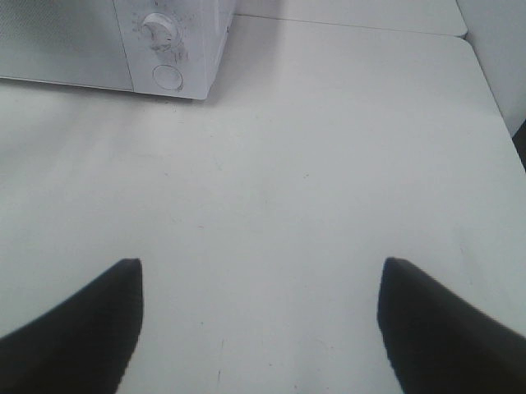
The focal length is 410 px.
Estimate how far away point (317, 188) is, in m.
0.456
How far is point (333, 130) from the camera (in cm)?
51.8
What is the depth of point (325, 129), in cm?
51.9
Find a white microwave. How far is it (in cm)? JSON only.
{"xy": [154, 47], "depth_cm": 44.6}
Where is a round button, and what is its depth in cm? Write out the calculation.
Location: (167, 75)
Edges: (154, 77), (182, 77)
Span in pixels = 182 - 154 = 28 px
Real span ≈ 3.4 cm
Distance = focal length * real span / span in pixels = 410 * 3.4 / 28 = 49.8 cm
